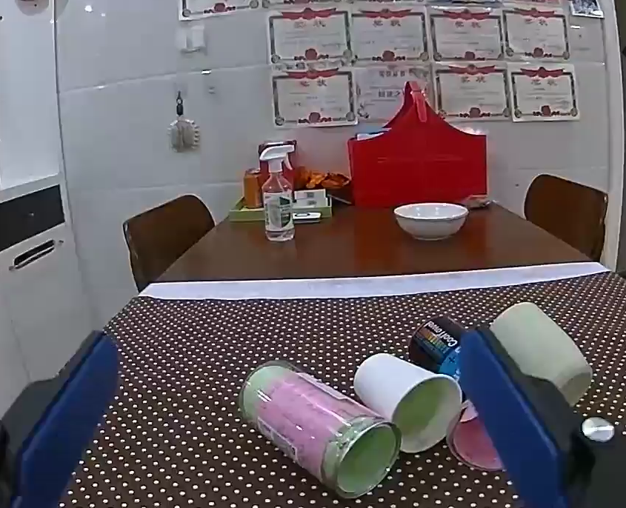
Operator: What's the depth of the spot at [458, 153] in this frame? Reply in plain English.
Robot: The range from the camera to the spot at [458, 153] is 1.30 m.
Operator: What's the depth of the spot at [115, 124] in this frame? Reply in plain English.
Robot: The range from the camera to the spot at [115, 124] is 1.53 m.
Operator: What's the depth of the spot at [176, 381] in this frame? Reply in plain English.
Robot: The range from the camera to the spot at [176, 381] is 0.50 m.
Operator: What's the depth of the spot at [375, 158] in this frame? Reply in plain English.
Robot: The range from the camera to the spot at [375, 158] is 1.34 m.
